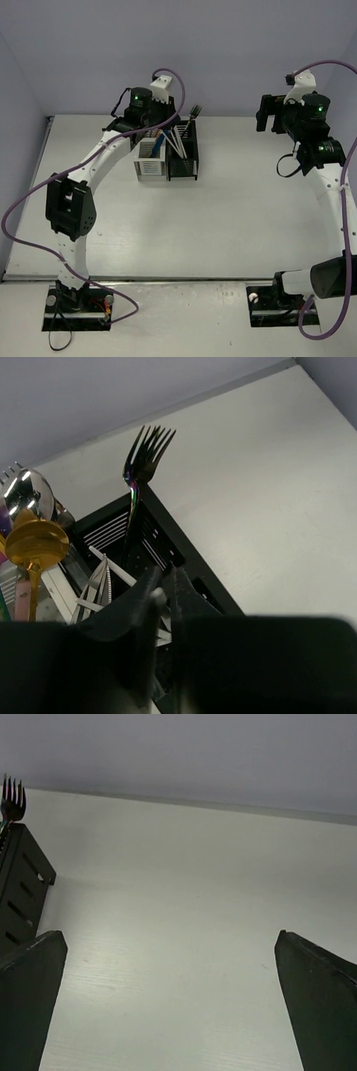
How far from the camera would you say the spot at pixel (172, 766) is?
roughly 54.7cm

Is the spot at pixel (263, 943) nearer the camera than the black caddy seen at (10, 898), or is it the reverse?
the black caddy seen at (10, 898)

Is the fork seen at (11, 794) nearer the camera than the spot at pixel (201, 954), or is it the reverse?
the fork seen at (11, 794)

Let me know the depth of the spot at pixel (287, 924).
roughly 51.6cm

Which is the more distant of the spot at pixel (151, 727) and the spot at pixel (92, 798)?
the spot at pixel (92, 798)

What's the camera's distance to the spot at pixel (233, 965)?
roughly 49.3cm

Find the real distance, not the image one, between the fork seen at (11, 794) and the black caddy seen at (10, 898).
roughly 11.4cm

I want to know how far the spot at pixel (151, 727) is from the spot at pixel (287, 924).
roughly 32.0cm

